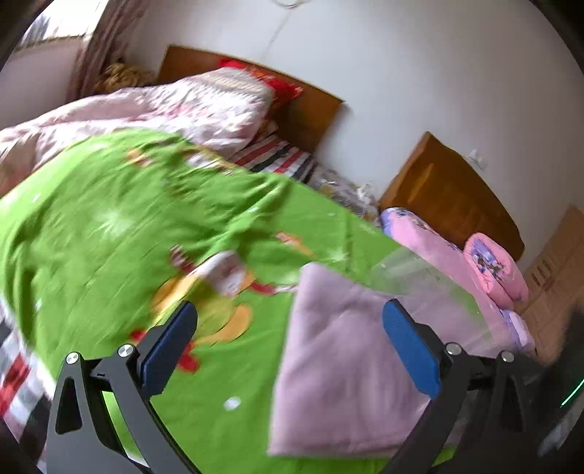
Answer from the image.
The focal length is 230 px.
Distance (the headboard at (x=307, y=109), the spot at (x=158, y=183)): 1.362 metres.
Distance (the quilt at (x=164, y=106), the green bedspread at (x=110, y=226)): 1.088 metres.
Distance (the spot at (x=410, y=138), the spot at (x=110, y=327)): 1.744 metres.
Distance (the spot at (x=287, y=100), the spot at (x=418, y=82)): 0.934 metres.
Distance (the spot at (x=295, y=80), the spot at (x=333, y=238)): 1.338 metres.
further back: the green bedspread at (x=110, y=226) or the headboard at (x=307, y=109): The headboard.
